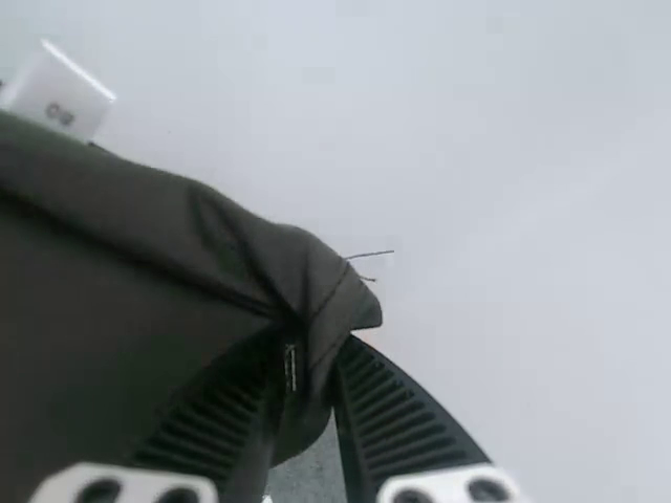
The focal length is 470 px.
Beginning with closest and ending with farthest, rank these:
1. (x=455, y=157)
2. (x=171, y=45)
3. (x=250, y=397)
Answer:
1. (x=250, y=397)
2. (x=171, y=45)
3. (x=455, y=157)

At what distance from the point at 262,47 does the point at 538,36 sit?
0.294 metres

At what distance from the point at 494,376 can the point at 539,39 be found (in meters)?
0.411

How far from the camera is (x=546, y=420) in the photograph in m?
0.628

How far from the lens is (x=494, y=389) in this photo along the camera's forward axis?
63.1 cm

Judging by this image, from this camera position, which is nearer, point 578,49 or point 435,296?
point 578,49

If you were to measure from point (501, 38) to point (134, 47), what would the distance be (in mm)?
378

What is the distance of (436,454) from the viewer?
87mm

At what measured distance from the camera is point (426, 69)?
1.740 ft

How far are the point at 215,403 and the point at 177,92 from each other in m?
0.479

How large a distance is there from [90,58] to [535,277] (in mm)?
545

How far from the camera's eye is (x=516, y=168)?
56.3 cm

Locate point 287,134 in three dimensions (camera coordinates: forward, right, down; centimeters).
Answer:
(56.5, -6.9, -14.0)

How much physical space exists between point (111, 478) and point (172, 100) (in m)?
0.503

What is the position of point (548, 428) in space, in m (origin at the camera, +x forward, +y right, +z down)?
(0.630, 0.270, 0.234)

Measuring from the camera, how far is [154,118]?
52.4 centimetres

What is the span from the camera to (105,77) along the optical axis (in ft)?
1.563

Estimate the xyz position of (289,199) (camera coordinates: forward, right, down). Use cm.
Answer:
(62.0, -7.3, -6.9)

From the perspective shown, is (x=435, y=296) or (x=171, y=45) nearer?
(x=171, y=45)

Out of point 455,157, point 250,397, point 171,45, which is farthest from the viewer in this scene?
point 455,157

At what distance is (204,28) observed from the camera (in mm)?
457

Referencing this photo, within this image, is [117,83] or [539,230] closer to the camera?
[117,83]

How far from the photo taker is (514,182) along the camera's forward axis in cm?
56.7
